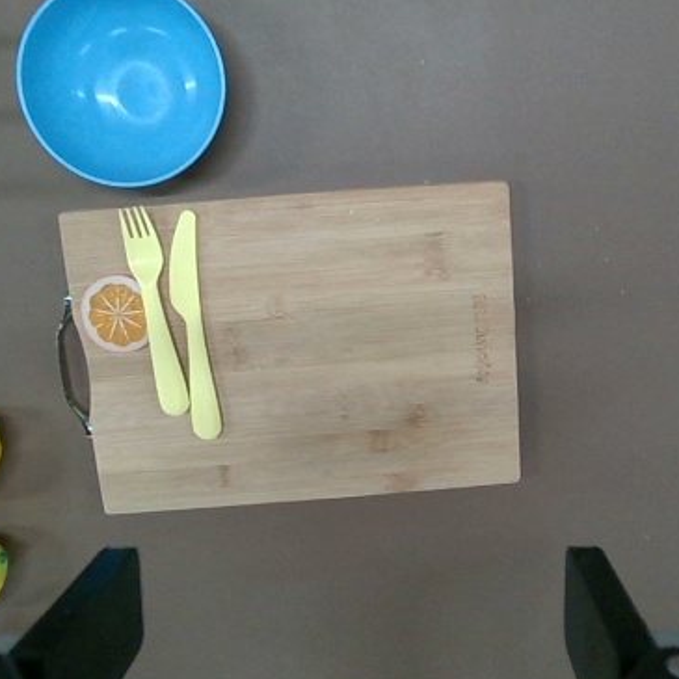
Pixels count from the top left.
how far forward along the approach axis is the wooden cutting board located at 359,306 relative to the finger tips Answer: 377mm
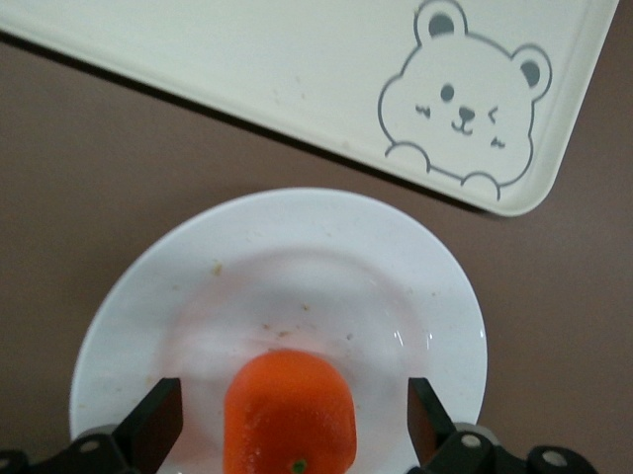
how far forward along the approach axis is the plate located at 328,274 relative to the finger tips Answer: 59mm
